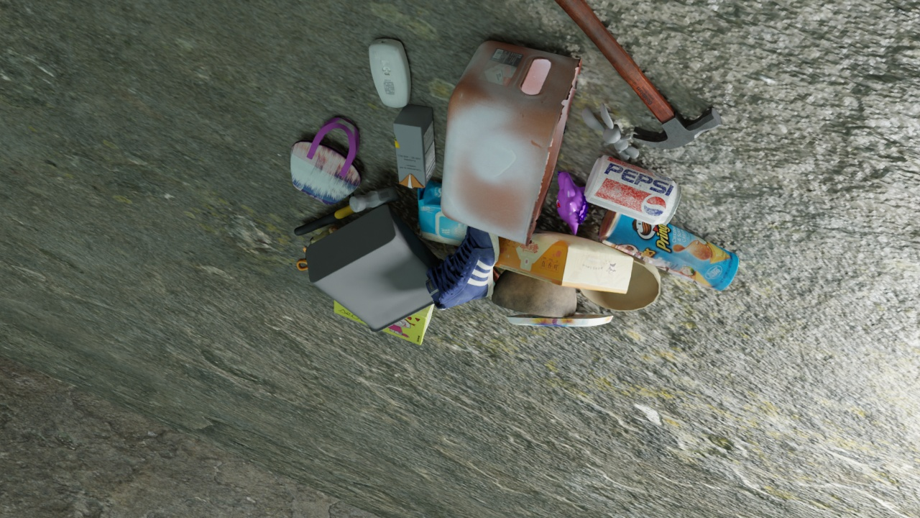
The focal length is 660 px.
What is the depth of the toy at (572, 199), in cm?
109.9
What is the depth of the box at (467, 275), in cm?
133.4
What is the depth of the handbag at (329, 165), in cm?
121.2
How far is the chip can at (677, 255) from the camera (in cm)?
112.0
